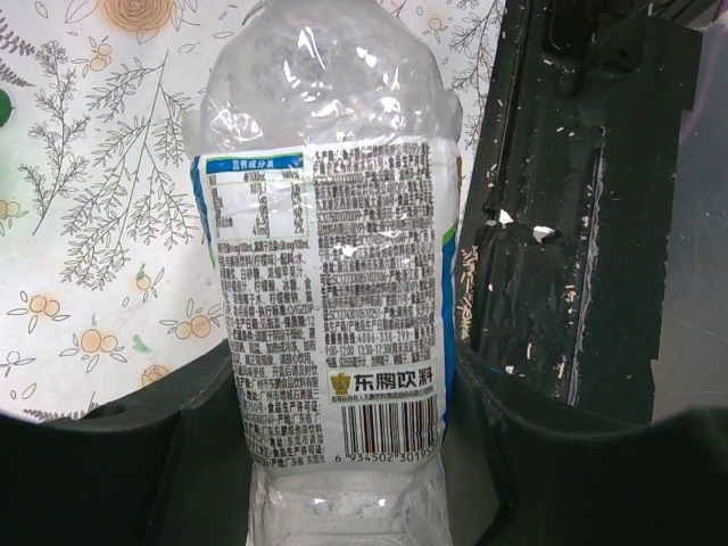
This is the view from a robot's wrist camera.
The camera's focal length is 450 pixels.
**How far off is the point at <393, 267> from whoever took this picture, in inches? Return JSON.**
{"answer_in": 3.5}

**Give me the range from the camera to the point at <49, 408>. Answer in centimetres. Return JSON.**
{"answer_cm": 24.3}

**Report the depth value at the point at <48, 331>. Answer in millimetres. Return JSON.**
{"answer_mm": 249}

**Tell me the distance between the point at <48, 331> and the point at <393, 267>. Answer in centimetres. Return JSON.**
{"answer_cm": 24.3}

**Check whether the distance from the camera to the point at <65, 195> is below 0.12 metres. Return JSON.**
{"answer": false}

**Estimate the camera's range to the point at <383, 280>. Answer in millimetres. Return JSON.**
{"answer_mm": 89}

